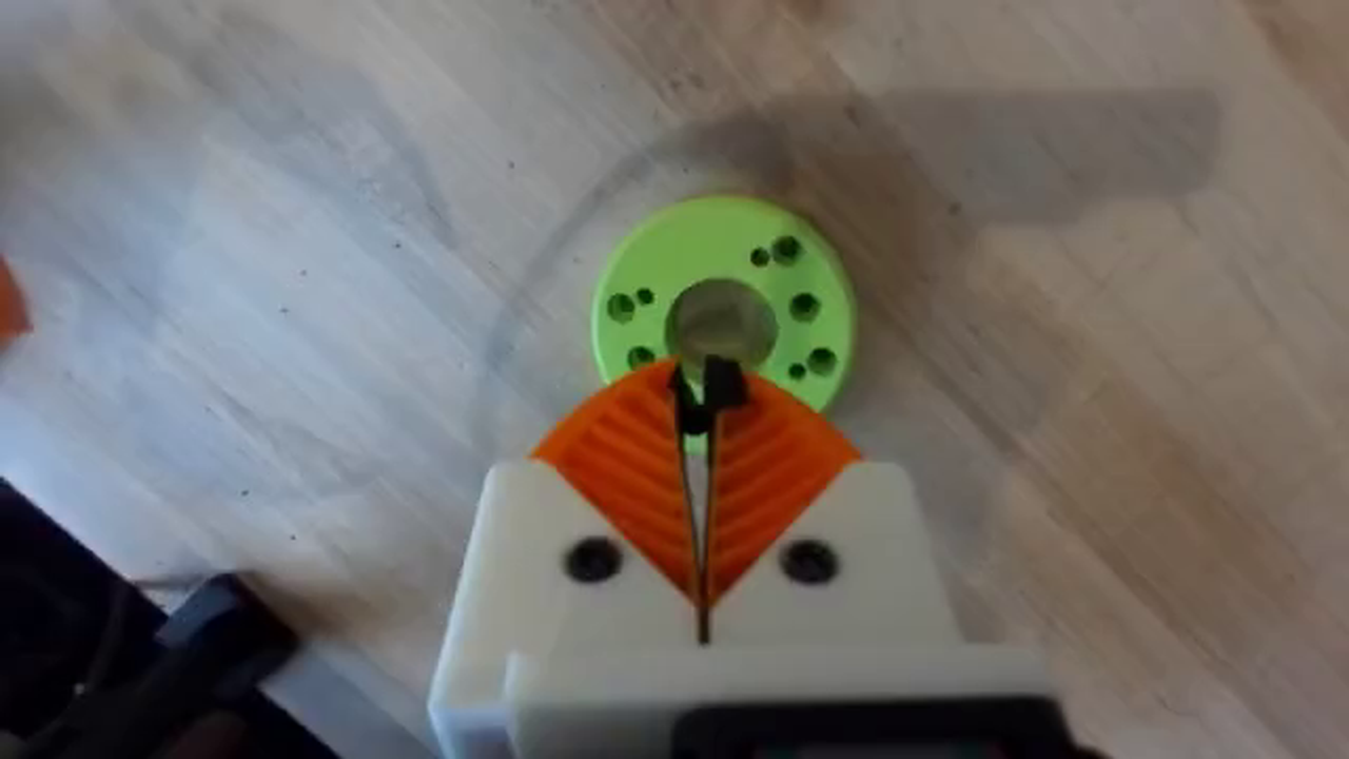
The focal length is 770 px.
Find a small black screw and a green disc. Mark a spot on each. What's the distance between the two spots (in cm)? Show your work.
Small black screw: pixel (593, 561), depth ≈ 14.1 cm
Green disc: pixel (724, 283), depth ≈ 27.3 cm
Offset in the image plane ≈ 7.2 cm
Depth offset = 27.3 − 14.1 = 13.2 cm
Total distance = √(offset in the image plane² + depth offset²) = √(7.2² + 13.2²) = 15.0 cm
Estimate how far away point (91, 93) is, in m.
0.28
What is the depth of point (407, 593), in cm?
32.3
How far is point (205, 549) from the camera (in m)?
0.33
